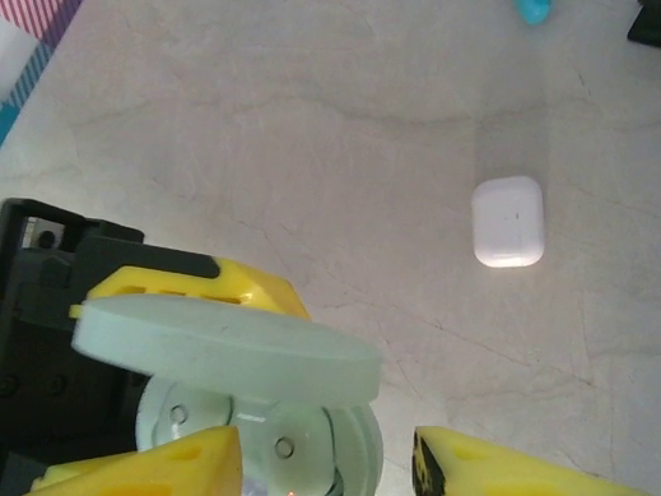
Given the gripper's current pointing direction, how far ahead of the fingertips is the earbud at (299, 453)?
0.7 centimetres
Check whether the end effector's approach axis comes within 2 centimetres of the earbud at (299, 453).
Yes
